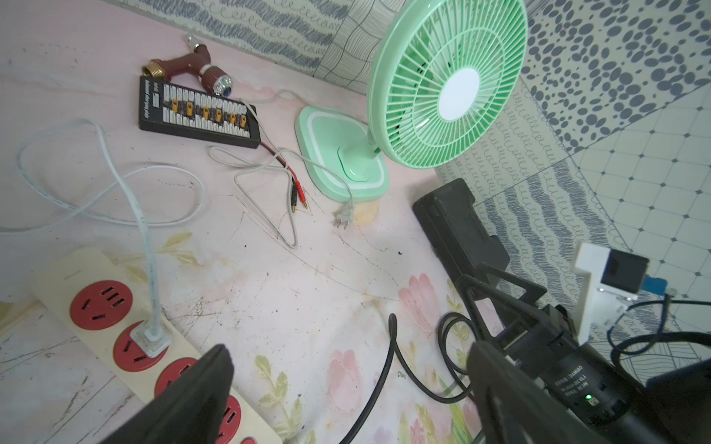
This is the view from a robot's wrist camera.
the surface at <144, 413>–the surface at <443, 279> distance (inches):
21.4
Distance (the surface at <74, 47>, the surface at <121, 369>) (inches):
14.0
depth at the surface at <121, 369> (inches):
7.8
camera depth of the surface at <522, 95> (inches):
24.4
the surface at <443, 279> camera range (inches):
21.1
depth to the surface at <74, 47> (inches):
11.8
